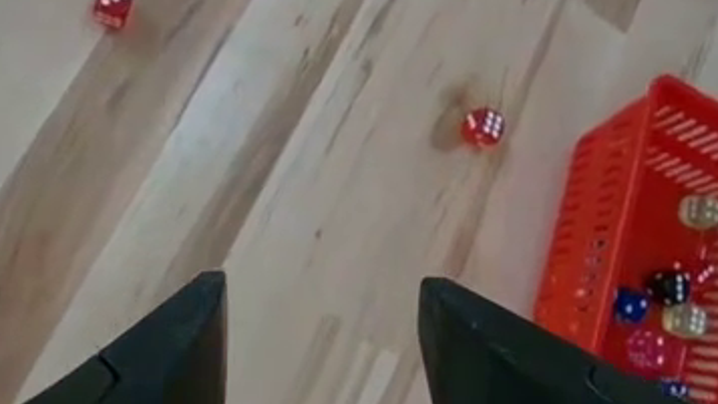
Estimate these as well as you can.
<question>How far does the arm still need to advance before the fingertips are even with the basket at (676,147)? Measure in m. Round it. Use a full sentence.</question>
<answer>Measured along the approach axis, the fingertips are short of the basket at (676,147) by 0.20 m.</answer>
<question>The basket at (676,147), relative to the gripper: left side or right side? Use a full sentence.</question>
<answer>The basket at (676,147) lies to the gripper's right.</answer>
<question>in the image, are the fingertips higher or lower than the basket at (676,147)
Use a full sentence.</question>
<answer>The fingertips are lower in the image.</answer>
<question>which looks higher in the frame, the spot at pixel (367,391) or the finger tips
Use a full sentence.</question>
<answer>The finger tips are higher in the frame.</answer>
